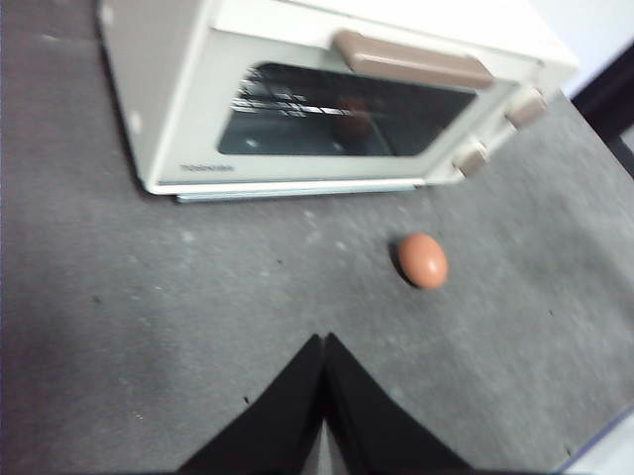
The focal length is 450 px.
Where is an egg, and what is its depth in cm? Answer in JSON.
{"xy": [424, 259], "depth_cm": 44.1}
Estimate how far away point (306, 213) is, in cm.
44.4
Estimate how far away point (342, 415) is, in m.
0.09
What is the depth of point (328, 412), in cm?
11.7
